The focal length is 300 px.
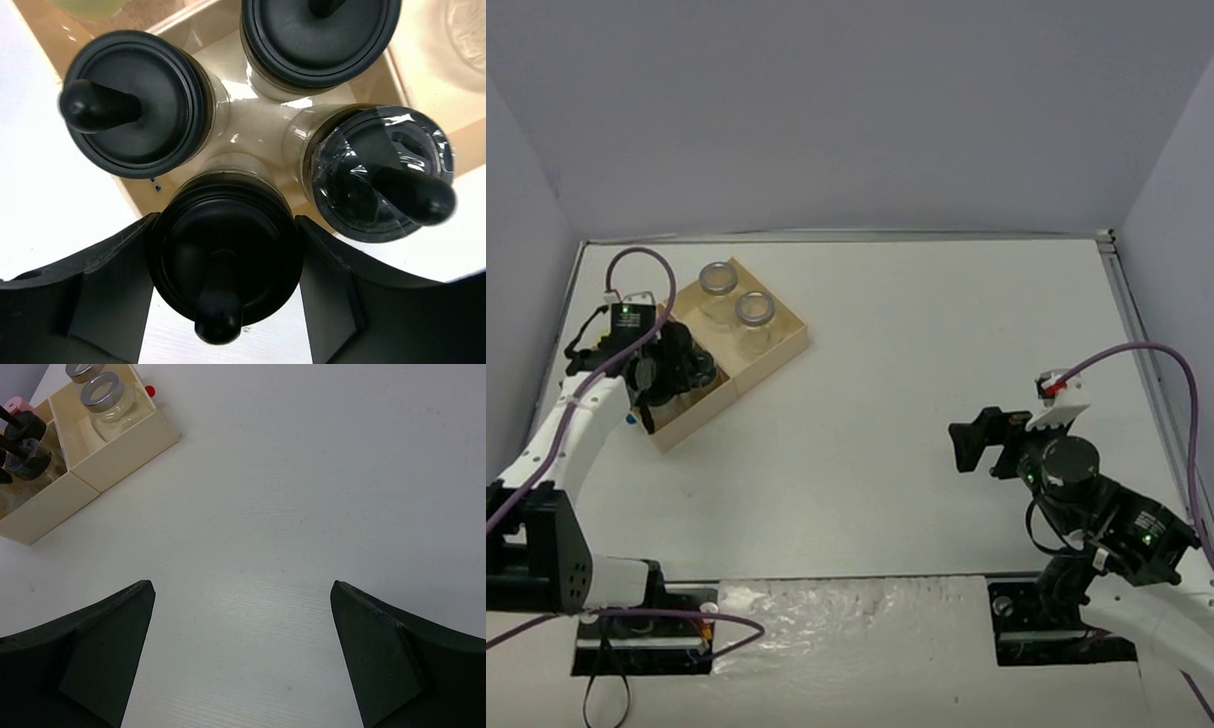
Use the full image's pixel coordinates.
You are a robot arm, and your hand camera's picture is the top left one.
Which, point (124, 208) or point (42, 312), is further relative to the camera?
point (124, 208)

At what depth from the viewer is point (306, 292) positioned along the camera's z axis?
12.9cm

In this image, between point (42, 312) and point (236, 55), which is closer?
point (42, 312)

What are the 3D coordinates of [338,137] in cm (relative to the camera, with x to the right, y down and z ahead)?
(4.0, -2.0, 12.1)

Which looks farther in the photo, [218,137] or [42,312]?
[218,137]

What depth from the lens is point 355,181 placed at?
0.408 ft

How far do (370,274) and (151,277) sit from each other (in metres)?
0.086

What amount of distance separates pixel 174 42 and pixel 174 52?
2.72 inches

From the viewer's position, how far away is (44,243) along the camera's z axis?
10.33 inches

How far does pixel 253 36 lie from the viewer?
115 mm

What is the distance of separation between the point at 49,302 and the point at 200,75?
98mm

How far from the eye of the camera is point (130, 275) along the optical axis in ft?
0.369

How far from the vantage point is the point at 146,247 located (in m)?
0.128

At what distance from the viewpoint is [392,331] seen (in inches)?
2.25

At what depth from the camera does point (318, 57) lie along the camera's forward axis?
0.379 feet

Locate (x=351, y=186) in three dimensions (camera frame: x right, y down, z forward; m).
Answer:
(0.047, 0.000, 0.125)

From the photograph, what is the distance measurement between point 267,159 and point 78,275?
0.581ft
